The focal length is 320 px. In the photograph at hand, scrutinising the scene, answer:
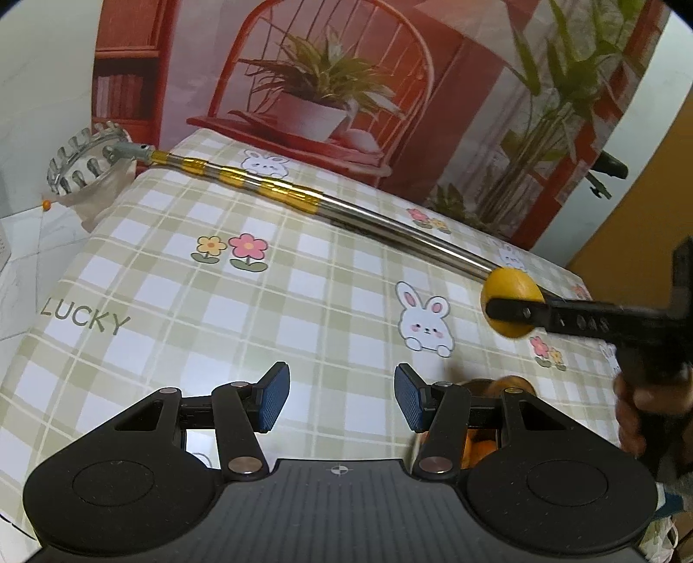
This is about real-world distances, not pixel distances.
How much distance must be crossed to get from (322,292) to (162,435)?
0.251 metres

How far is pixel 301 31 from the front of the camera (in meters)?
0.437

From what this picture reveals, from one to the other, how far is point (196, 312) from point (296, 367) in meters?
0.093

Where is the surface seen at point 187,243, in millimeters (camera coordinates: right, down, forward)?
(-150, -44, 287)

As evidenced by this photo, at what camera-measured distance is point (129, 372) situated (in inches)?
7.36

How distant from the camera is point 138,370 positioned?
19.1cm

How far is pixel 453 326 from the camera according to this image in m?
0.346

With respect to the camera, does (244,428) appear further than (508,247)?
No

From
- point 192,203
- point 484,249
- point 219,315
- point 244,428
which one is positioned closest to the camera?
point 244,428

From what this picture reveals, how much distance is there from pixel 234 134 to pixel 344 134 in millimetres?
227

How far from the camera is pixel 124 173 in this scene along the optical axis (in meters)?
0.356

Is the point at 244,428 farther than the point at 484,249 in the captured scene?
No

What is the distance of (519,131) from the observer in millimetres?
574

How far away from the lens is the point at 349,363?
0.267m

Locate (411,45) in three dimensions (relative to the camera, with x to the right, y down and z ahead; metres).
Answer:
(0.131, -0.451, 0.458)

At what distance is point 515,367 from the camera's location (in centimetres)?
33.7

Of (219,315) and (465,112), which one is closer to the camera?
(219,315)

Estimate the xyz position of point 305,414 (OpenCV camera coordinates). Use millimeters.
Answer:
(-26, 92, 223)

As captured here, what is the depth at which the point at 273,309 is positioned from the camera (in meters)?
0.277

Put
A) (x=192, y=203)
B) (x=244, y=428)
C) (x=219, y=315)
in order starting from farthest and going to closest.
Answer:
1. (x=192, y=203)
2. (x=219, y=315)
3. (x=244, y=428)

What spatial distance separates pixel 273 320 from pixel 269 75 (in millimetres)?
495

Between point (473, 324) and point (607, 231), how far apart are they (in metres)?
0.560

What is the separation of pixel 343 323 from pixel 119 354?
0.194 meters
